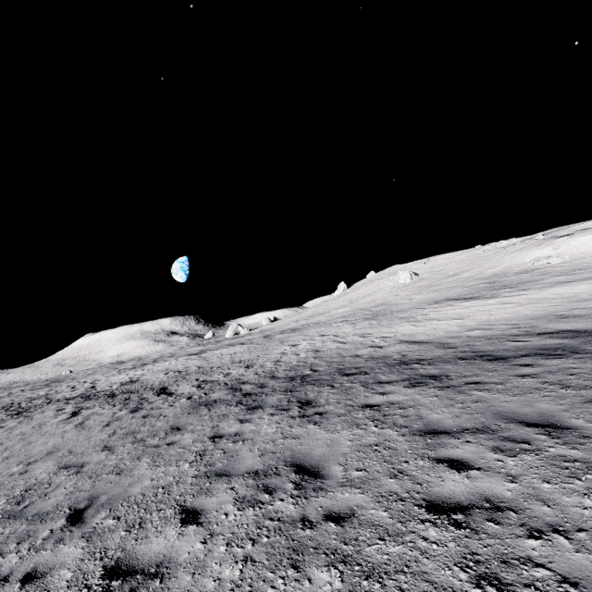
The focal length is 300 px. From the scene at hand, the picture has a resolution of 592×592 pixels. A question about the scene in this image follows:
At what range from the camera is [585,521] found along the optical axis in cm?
306

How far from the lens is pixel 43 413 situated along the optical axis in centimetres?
1797

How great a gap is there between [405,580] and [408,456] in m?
2.31

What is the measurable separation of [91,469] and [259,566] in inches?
246

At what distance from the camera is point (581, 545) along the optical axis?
282 cm

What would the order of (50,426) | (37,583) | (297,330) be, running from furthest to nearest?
(297,330)
(50,426)
(37,583)

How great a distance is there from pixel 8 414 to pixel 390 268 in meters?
68.9

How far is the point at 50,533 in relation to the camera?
16.0 feet

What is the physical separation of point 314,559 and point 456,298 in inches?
1123

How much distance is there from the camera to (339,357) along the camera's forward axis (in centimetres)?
1606

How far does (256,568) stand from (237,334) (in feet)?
241

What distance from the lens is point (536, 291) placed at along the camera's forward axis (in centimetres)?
2148

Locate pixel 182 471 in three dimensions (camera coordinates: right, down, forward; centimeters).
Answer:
(-236, 365, 616)

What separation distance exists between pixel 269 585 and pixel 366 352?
13218mm

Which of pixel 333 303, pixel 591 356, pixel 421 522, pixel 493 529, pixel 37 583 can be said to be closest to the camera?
pixel 493 529

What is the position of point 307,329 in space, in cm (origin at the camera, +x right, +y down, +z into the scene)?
(137, 399, 3497)

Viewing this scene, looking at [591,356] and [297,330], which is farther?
[297,330]

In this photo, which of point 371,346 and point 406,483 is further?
point 371,346

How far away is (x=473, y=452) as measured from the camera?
185 inches

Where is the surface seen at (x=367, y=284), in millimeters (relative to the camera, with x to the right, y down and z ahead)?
(16166, -2607, 66750)

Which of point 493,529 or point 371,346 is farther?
point 371,346

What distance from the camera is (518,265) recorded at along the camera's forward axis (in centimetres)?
3322

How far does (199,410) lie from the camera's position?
36.2ft
